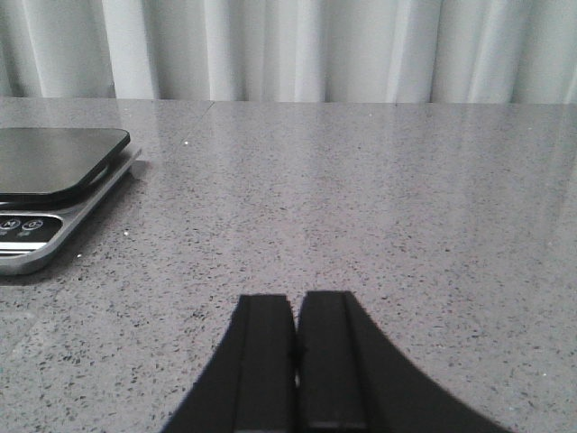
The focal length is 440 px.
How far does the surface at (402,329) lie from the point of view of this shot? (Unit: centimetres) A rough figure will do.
Somewhere near 23 cm.
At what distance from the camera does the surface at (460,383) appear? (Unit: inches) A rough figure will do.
Looks like 8 in.
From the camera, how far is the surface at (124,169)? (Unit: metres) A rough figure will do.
About 0.38 m from the camera.
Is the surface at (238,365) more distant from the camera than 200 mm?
no
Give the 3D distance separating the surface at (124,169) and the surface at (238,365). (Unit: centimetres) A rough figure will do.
Somewhere around 33 cm.
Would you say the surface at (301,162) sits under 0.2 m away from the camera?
no
